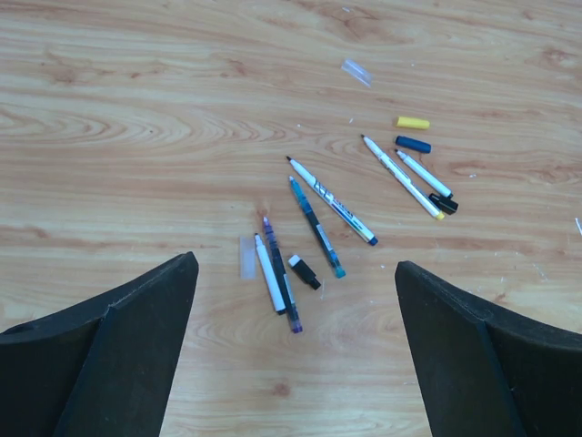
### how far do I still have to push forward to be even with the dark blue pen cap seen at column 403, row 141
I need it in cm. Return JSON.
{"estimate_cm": 26.1}

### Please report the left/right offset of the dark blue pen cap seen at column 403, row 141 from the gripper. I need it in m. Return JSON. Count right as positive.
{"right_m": 0.120}

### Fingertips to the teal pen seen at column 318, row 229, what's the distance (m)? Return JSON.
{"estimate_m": 0.224}

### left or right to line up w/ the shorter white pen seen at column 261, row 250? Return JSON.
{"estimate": "left"}

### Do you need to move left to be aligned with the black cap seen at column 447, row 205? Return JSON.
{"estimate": false}

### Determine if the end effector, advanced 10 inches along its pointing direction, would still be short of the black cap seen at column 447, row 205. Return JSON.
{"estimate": false}

